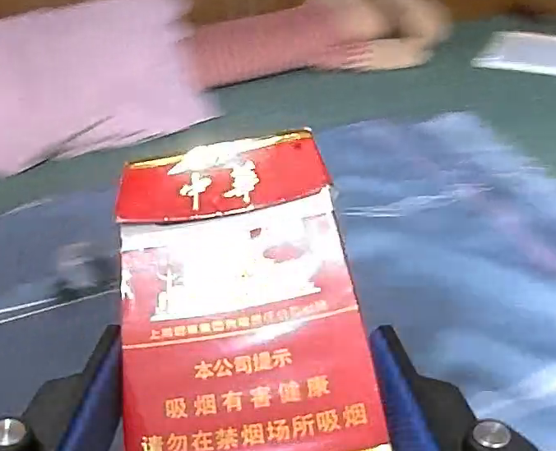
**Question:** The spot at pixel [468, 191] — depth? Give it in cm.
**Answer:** 61.9 centimeters.

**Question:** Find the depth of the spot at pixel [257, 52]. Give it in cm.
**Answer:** 113.4 centimeters.

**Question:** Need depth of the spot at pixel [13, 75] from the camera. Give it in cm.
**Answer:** 88.7 centimeters.

